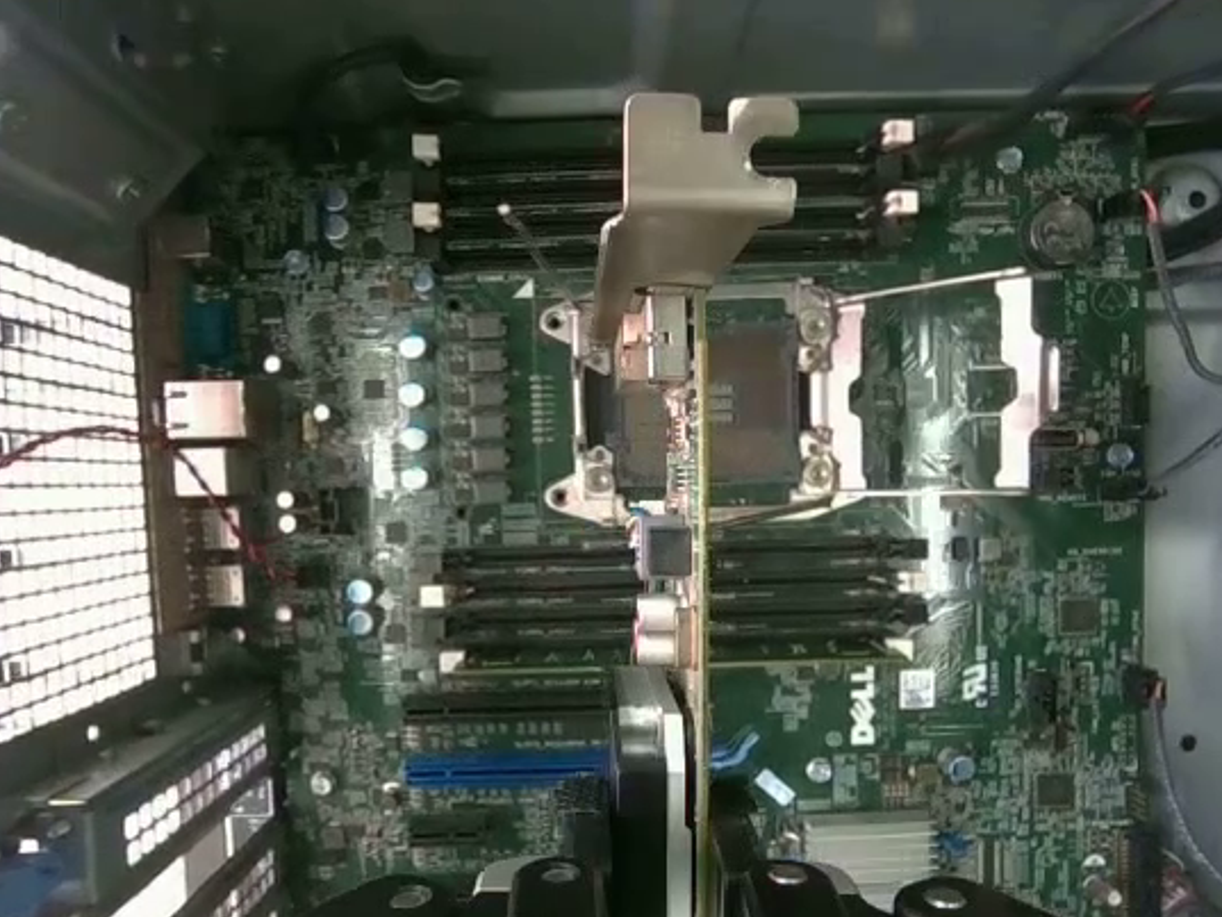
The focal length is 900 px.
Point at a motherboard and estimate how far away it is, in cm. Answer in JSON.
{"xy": [918, 410], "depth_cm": 28.8}
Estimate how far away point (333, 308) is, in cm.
28.7
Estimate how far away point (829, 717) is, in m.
0.29
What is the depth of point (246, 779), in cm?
26.9
